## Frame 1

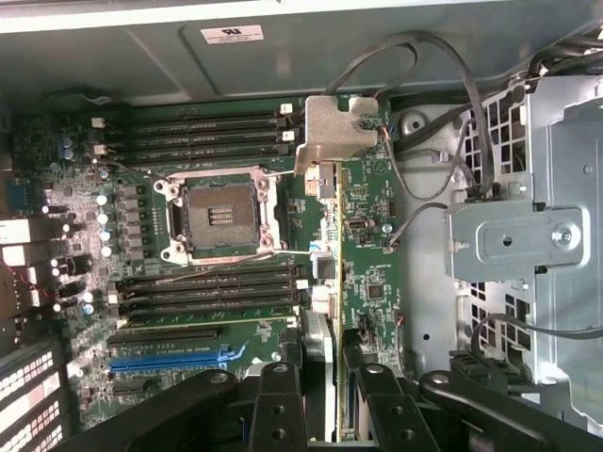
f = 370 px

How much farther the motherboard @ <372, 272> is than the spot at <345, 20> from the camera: thirteen centimetres.
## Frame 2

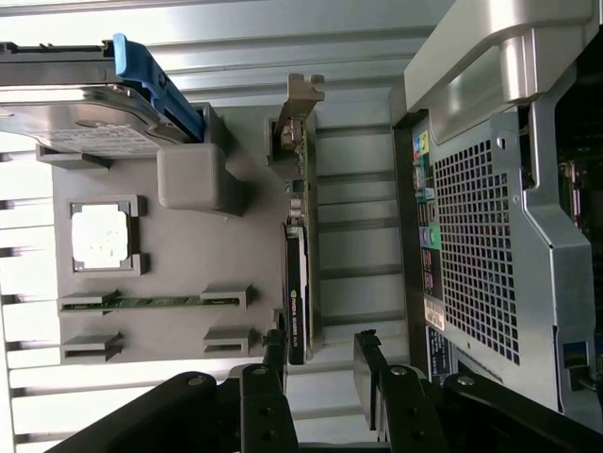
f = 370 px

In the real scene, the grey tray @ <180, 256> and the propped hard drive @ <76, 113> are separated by fifteen centimetres, point to point.
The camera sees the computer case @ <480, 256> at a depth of twenty centimetres.
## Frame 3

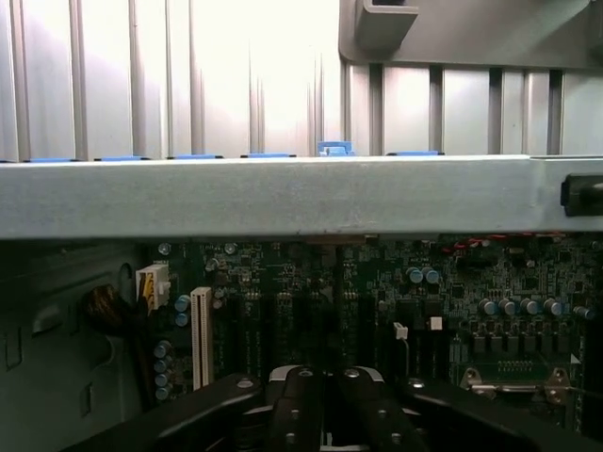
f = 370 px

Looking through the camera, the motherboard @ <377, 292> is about twenty-three centimetres away.
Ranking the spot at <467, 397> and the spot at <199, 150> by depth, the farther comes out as the spot at <199, 150>.
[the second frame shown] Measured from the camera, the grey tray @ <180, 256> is thirty-one centimetres away.
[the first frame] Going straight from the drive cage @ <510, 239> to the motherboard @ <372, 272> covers eleven centimetres.
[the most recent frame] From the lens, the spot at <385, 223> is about eight centimetres away.
